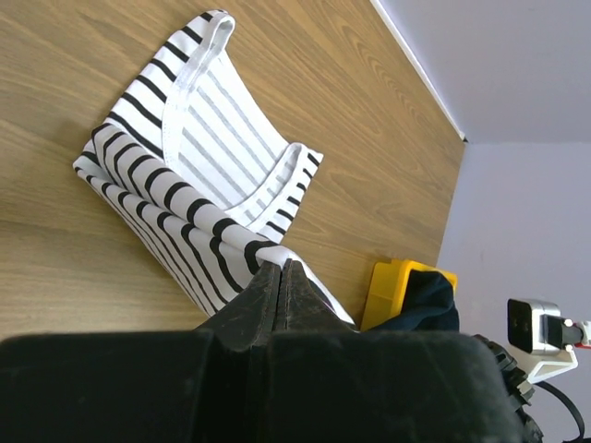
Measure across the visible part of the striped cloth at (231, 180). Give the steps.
True size ≈ 19.6 cm
Endpoints: (138, 77), (283, 236)
Size in pixels = √((283 − 138)² + (236 − 77)²) = 215 px
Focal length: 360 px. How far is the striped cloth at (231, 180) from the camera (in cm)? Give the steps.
Distance = focal length × true size / size in pixels = 360 × 19.6 / 215 = 32.8 cm
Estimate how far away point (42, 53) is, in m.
0.22
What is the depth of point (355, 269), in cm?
53.6
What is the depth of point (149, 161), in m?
0.20
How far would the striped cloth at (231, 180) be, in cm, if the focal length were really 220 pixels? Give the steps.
Distance = focal length × true size / size in pixels = 220 × 19.6 / 215 = 20.1 cm
